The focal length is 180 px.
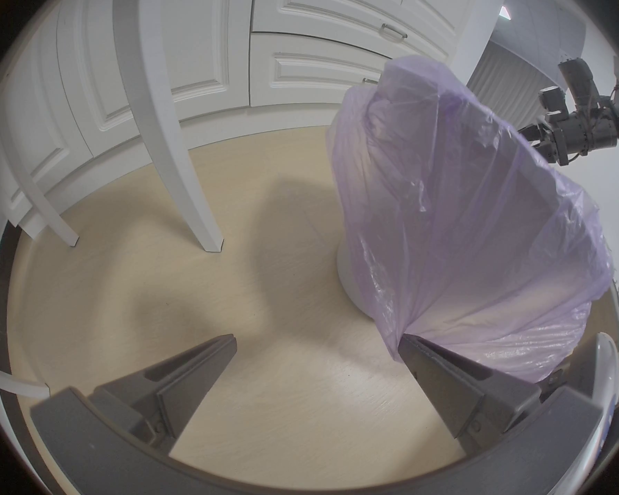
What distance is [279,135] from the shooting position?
451 millimetres

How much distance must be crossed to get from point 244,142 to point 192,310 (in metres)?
0.417

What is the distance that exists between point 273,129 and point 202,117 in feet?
0.645

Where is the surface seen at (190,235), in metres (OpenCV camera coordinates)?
(-0.192, -0.021, 0.258)

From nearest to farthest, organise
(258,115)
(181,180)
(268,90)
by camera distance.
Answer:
(181,180) < (268,90) < (258,115)

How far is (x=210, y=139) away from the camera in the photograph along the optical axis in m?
0.389

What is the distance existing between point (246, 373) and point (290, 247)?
18.2cm

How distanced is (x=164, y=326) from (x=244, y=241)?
16.6cm

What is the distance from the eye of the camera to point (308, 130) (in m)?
0.493

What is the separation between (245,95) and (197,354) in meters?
0.502

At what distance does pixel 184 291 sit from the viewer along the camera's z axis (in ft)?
0.701

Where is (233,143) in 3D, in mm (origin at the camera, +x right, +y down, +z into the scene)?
(-199, -268, 407)

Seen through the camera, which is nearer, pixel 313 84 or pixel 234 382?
pixel 234 382

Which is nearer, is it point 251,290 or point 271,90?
point 251,290

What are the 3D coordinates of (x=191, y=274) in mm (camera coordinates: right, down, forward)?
(-167, 37, 227)

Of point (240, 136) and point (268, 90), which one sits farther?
point (240, 136)

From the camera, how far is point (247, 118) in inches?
15.60

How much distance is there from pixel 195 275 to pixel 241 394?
165mm

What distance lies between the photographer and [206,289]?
220 millimetres

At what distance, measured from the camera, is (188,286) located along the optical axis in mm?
218

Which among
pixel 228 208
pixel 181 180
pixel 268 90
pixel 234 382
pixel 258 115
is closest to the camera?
pixel 181 180

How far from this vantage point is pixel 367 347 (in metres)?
0.212

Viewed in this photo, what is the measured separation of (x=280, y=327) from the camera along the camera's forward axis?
0.695 feet
